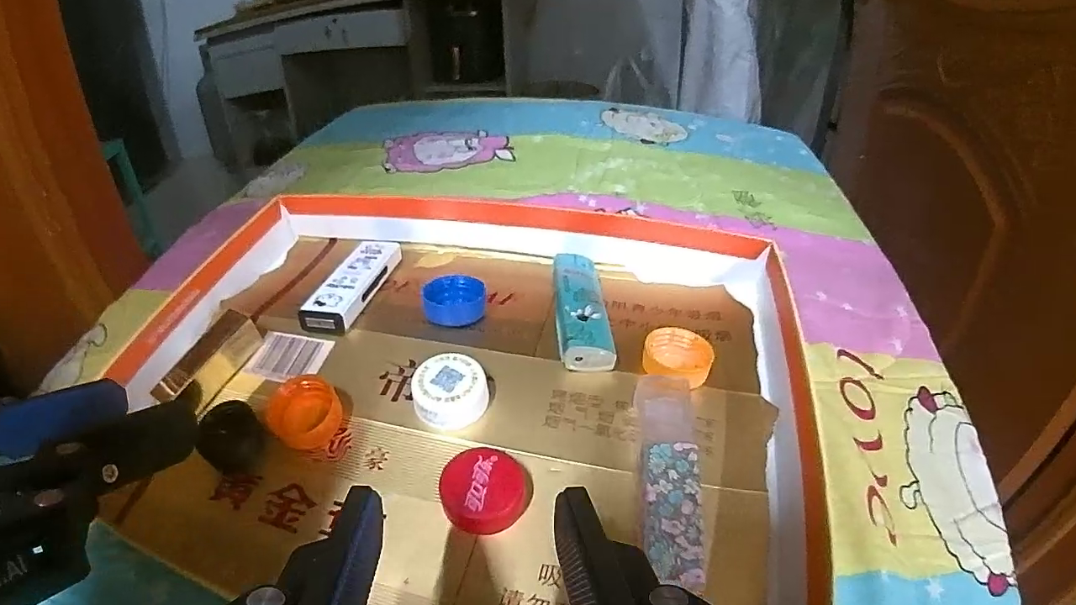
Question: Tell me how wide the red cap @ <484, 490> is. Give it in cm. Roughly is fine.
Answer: My estimate is 3 cm.

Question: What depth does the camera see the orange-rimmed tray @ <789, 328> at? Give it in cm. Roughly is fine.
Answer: Close to 20 cm.

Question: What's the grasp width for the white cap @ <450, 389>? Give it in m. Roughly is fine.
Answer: Maybe 0.03 m.

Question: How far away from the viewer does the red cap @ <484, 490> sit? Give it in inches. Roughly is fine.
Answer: Approximately 7 in.

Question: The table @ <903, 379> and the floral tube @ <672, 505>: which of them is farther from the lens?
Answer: The table lies farther out.

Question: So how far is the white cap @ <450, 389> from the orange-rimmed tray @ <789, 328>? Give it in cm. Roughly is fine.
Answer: Just about 15 cm.

